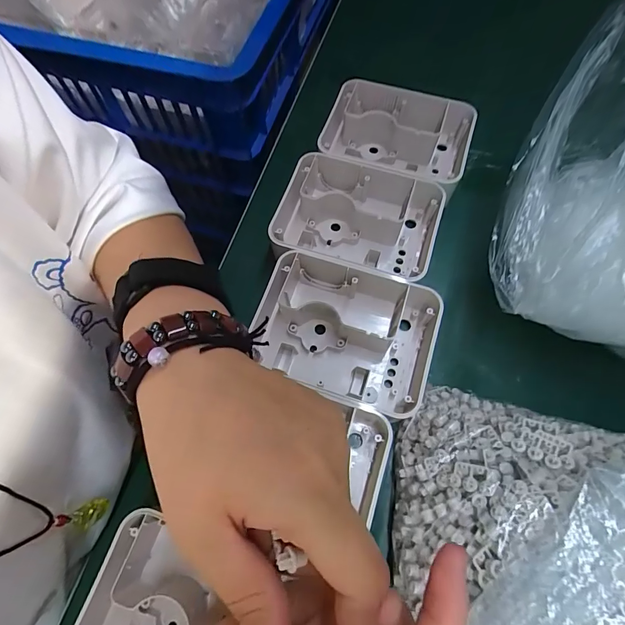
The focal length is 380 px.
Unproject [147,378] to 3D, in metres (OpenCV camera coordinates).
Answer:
(-0.065, 0.026, 0.149)

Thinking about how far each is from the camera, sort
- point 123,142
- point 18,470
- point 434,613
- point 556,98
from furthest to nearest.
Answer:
1. point 123,142
2. point 556,98
3. point 18,470
4. point 434,613

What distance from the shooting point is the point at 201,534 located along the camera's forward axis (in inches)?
5.05

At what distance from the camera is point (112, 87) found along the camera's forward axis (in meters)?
0.367

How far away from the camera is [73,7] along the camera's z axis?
46.0 centimetres

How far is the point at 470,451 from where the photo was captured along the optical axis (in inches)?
8.99

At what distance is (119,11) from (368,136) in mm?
368

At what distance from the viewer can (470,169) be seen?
0.369 m

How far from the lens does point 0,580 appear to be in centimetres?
16.8

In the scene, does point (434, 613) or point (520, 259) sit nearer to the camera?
point (434, 613)

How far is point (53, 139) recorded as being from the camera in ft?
0.642

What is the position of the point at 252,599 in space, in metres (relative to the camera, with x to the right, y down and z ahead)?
(-0.020, 0.093, 0.122)

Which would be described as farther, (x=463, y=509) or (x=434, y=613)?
(x=463, y=509)

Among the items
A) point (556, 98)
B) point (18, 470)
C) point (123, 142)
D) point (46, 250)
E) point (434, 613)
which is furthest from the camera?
point (123, 142)

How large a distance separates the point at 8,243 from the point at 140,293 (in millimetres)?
64

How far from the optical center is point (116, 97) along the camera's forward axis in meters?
0.390

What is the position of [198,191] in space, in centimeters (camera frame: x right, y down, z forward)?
(-15.0, -15.9, 49.5)

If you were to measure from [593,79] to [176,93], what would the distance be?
321 mm

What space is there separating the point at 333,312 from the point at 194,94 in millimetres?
232

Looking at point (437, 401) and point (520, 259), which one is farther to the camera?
point (437, 401)

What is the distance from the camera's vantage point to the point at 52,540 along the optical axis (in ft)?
0.652

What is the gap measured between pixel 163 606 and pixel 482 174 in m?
0.433

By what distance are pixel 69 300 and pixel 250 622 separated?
0.203 m
